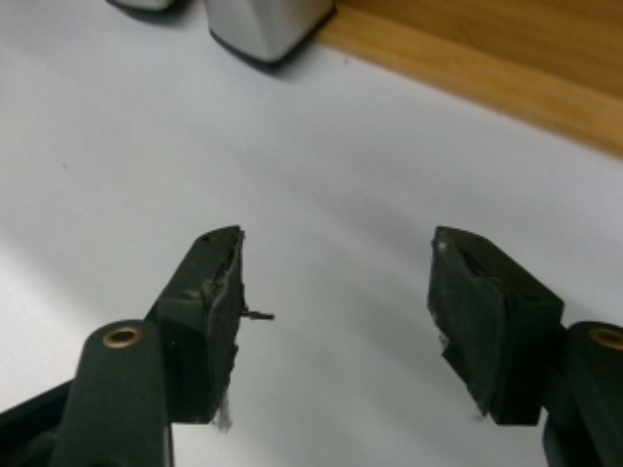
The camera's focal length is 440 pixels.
* **nearer the camera, the spot at pixel x=439, y=451 or the spot at pixel x=391, y=104:** spot at pixel x=439, y=451
* **the spot at pixel x=181, y=164 depth from viewpoint (centimeters):** 21.6
* **depth of the spot at pixel x=43, y=106 (centimeters):** 24.5
* **lens-to-spot at pixel x=69, y=370 distance (centimeters):** 18.6
* **camera range to the spot at pixel x=243, y=346 (centimeters):** 17.9
